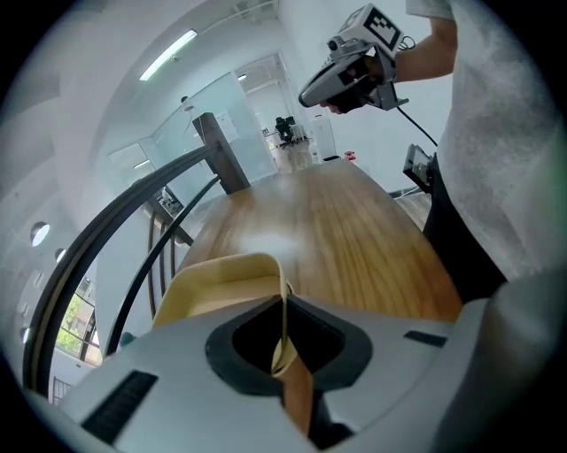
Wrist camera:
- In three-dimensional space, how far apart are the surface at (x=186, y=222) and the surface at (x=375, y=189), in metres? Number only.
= 4.21
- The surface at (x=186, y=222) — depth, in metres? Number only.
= 3.29
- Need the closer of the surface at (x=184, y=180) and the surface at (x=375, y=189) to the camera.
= surface at (x=375, y=189)
